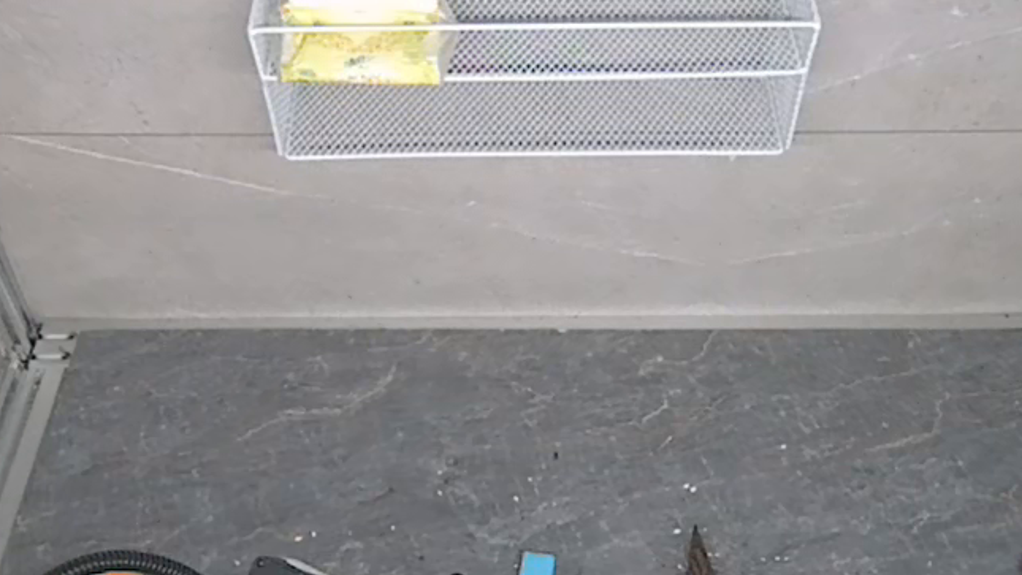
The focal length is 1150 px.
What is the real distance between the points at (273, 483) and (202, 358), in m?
0.191
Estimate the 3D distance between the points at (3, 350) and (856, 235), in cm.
91.7
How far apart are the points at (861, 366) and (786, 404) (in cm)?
9.8
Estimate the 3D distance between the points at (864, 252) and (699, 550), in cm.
39.5
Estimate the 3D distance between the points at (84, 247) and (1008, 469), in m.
0.958
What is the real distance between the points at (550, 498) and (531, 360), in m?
0.179
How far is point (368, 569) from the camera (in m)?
1.043
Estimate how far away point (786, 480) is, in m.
1.107
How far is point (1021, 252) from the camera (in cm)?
120.5
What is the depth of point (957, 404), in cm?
117.1
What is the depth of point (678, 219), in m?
1.174
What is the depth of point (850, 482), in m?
1.101
